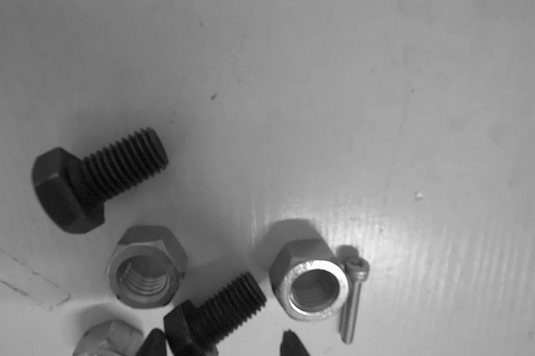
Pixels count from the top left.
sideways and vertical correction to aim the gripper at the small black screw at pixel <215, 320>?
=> 0.3 cm left, 0.7 cm up.
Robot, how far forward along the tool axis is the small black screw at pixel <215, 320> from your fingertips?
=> About 0.5 cm.
